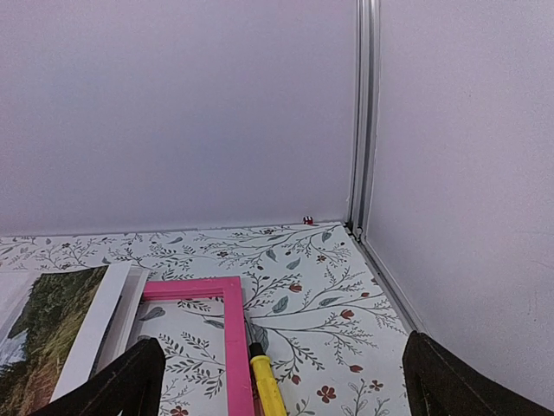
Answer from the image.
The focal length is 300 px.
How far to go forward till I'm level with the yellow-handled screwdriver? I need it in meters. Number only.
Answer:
0.063
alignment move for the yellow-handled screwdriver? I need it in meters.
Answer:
left 0.009, down 0.135
